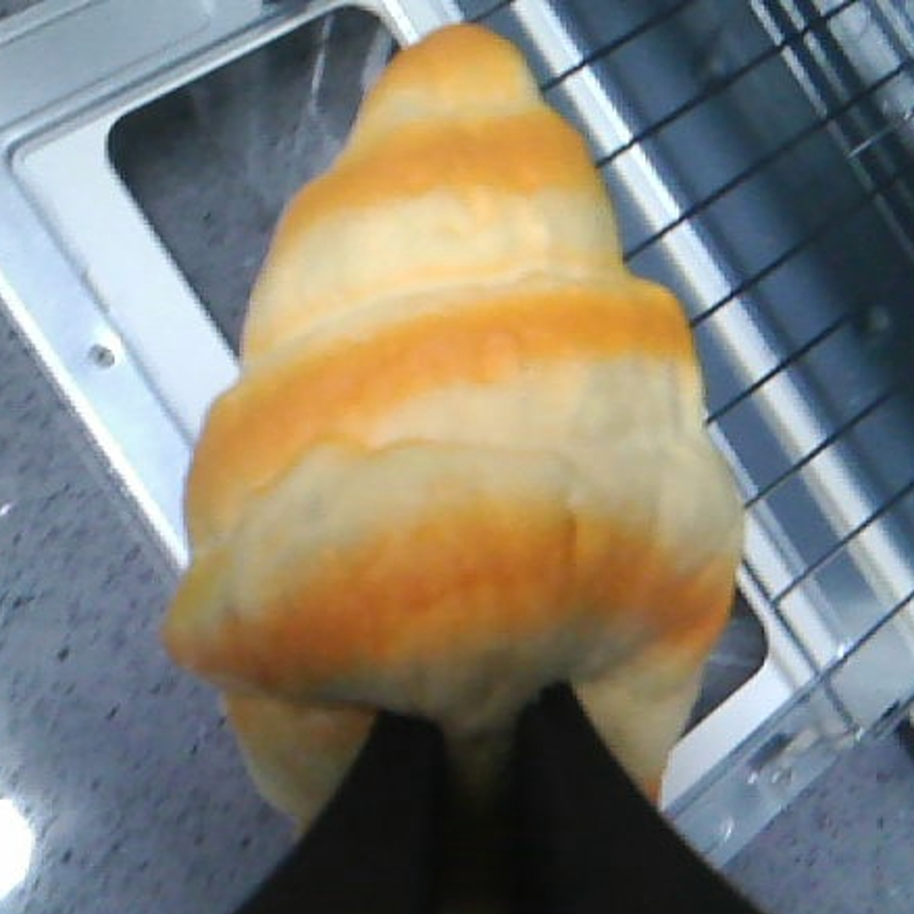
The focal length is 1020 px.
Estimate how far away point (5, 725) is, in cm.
26.4
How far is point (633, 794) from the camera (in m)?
0.087
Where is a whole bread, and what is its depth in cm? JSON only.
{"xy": [461, 498], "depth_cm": 10.4}
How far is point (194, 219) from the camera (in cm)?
30.3
